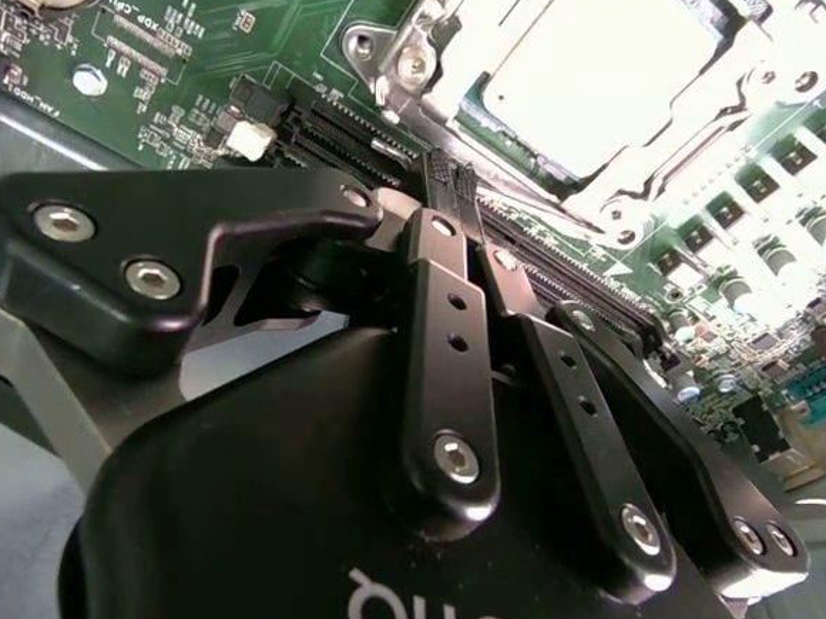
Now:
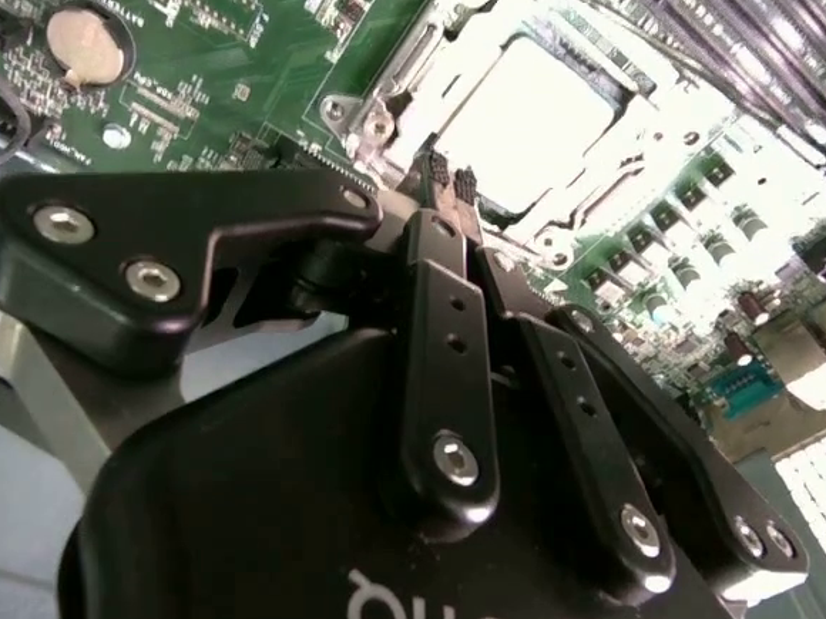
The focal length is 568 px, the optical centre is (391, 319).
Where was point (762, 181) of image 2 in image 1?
out of view
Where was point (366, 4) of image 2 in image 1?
out of view
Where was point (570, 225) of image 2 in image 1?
[644, 195]
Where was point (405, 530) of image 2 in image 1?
on the gripper
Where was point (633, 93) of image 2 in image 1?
[744, 19]
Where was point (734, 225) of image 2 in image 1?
out of view
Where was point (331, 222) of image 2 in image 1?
moved
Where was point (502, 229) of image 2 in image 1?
[561, 200]
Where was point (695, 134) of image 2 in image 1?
[813, 76]
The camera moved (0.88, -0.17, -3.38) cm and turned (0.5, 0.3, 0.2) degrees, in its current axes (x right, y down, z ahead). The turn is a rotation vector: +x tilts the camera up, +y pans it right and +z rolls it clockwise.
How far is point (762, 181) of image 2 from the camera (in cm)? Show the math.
Match in image 1: out of view, so can't triangulate
Depth by eye ≈ 18.2 cm
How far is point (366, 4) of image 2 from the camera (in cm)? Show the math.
Match in image 1: out of view, so can't triangulate
Depth by eye ≈ 15.0 cm
